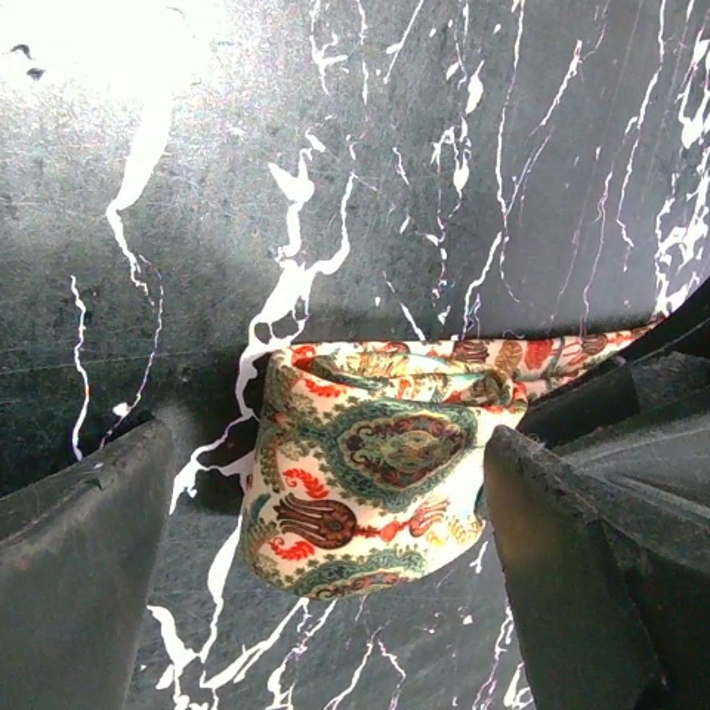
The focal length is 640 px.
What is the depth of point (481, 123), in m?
0.179
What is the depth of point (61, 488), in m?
0.100
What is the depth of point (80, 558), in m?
0.096
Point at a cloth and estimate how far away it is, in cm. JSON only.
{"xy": [385, 413], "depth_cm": 14.7}
